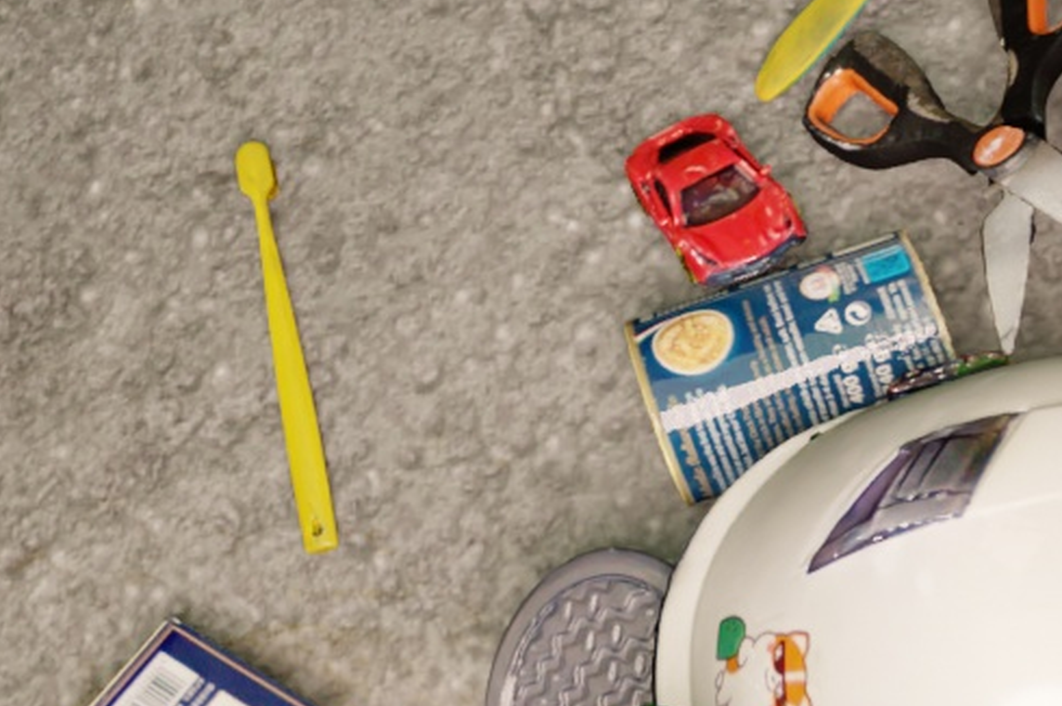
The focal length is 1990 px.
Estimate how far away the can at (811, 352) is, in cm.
74.9
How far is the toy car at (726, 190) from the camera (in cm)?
78.2
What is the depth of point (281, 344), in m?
0.852
